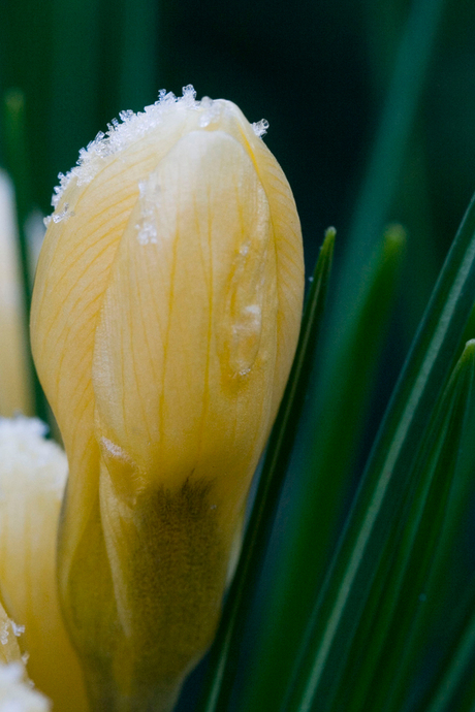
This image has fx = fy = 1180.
Question: Does the yellow flower bud at column 161, row 377 measure less than 0.029 m from side to side? Yes or no?
Answer: yes

Question: the depth at the yellow flower bud at column 161, row 377, in m?
Answer: 0.063

Question: Tell me how long the yellow flower bud at column 161, row 377 is, end to end. In m, please.
Answer: 0.034

